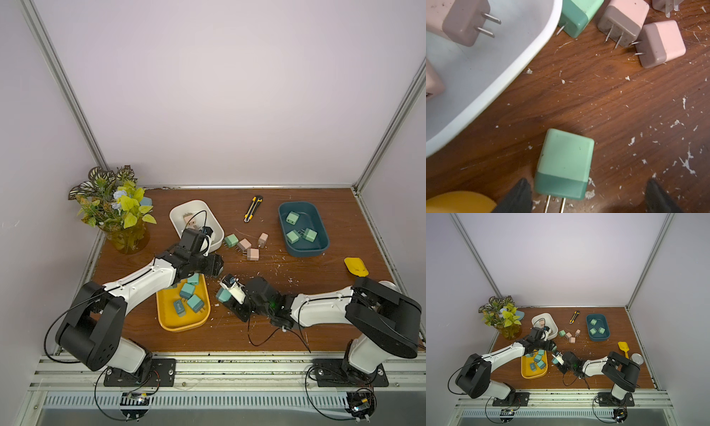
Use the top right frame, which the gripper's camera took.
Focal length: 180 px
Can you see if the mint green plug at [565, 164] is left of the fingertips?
yes
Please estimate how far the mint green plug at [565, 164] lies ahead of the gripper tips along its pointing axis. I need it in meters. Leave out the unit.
0.033
